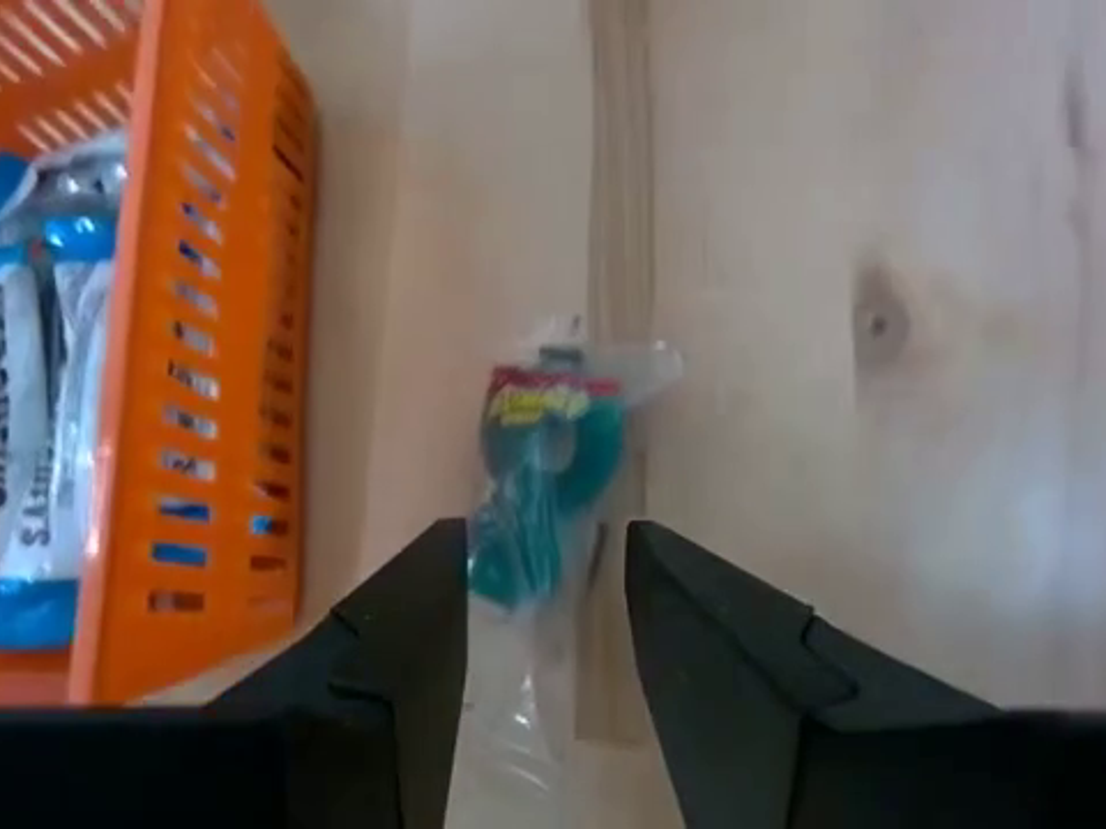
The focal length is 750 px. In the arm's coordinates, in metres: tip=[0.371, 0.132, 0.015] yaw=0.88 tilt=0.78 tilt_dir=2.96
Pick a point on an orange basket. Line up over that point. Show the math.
Orange basket: pixel (217, 346)
Going straight down, the gripper lands at: (585, 563)
Error right in the picture ≈ -0.054 m
Error up in the picture ≈ 0.037 m
Picture right, in the arm's axes = (cos(yaw), sin(yaw)) = (cos(0.88), sin(0.88)) = (0.637, 0.771)
Picture up, in the arm's axes = (-sin(yaw), cos(yaw)) = (-0.771, 0.637)
Move = error right × picture right + error up × picture up = -0.054 × (0.637, 0.771) + 0.037 × (-0.771, 0.637) = (-0.063, -0.018) m
Goal = tip + move = (0.371, 0.132) + (-0.063, -0.018) = (0.308, 0.114) m
Distance to move = √((-0.063)² + (-0.018)²) = 0.066 m
Lined up before moving (within 0.02 m)? 0.066 ≥ 0.02, so no
